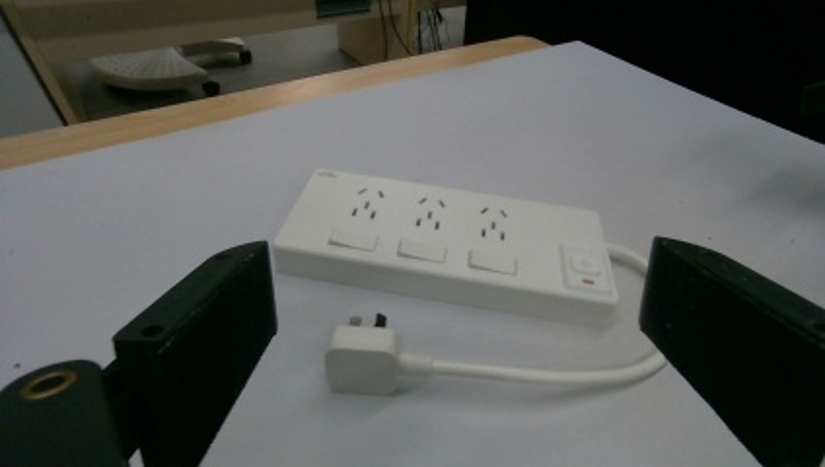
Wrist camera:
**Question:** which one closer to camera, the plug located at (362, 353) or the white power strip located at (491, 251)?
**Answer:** The plug

